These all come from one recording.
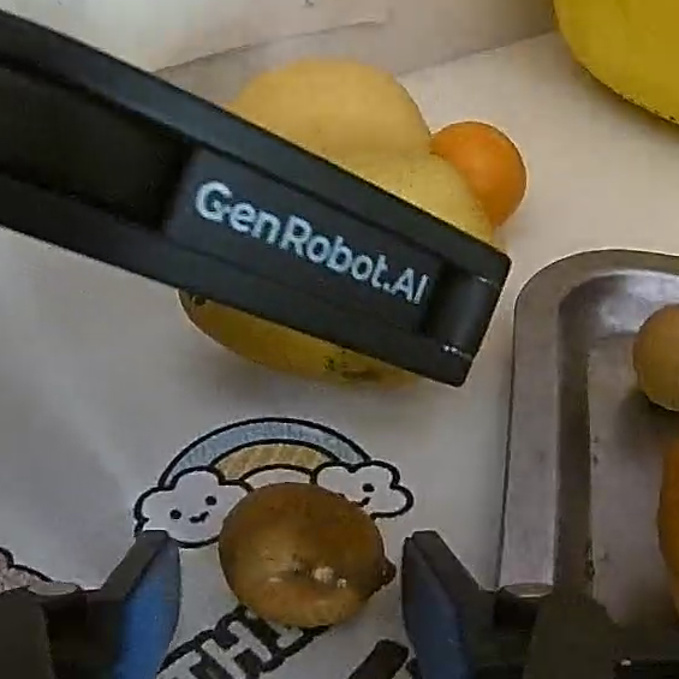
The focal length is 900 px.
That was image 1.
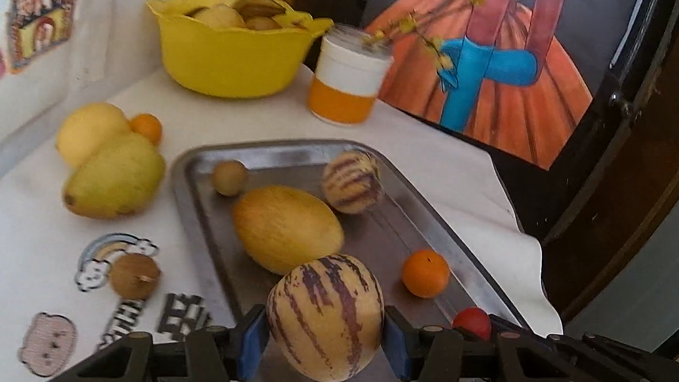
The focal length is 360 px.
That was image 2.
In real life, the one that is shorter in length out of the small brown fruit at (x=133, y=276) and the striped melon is the small brown fruit.
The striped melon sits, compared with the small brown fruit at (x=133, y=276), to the right in the photo.
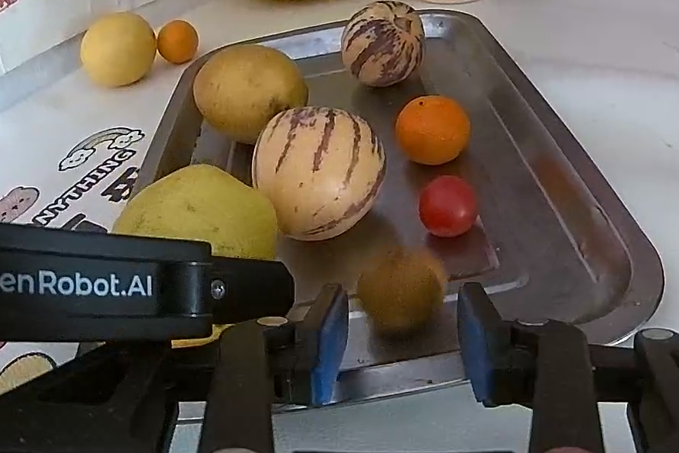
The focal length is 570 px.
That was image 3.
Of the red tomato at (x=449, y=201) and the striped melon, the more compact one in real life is the red tomato.
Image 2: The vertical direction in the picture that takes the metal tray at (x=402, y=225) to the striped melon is down.
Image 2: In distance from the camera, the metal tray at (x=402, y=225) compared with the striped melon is farther.
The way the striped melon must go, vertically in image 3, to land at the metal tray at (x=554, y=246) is down.
